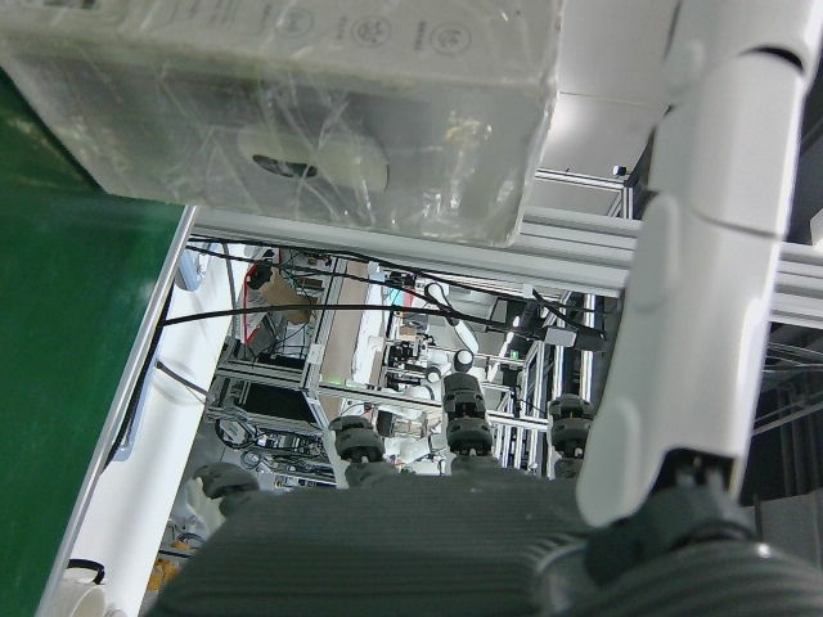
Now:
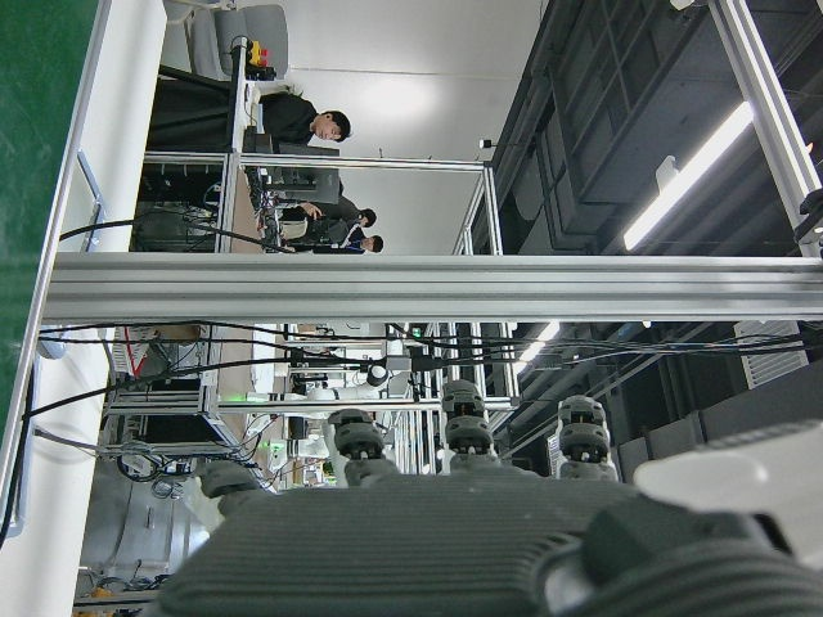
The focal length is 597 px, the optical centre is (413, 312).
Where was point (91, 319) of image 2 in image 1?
[240, 233]
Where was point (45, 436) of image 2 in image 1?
[165, 370]
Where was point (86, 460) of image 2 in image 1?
[195, 405]
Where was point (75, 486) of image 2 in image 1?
[182, 428]
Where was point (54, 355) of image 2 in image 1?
[188, 285]
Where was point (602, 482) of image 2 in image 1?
on the gripper
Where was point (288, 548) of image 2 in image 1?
on the gripper
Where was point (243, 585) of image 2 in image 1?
on the gripper
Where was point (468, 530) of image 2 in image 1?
on the gripper
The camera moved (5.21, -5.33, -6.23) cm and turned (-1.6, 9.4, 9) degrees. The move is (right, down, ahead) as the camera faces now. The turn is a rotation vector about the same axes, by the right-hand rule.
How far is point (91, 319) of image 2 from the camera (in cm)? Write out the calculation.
Match in image 1: (240, 233)
Lens distortion: small
Without the rotation = (240, 233) rotated by (1.6, -9.4, -9) degrees = (114, 248)
Parallax in y = 248 - 319 = -71 px
Pixels from centre = 248 - 312 = -64 px
Depth = (focal length * move down - pixels from centre * move ahead) / parallax = (597 * (-5.33) - (-64) * (-6.23)) / (-71) = (-3182.01 - 398.72) / (-71) = -3580.73 / (-71) = 50.4 cm
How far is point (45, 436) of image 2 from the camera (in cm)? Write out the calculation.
Match in image 1: (165, 370)
Lens distortion: small
Without the rotation = (165, 370) rotated by (1.6, -9.4, -9) degrees = (54, 407)
Parallax in y = 407 - 436 = -29 px
Pixels from centre = 407 - 312 = 95 px
Depth = (focal length * move down - pixels from centre * move ahead) / parallax = (597 * (-5.33) - 95 * (-6.23)) / (-29) = (-3182.01 - (-591.85)) / (-29) = -2590.16 / (-29) = 89.3 cm
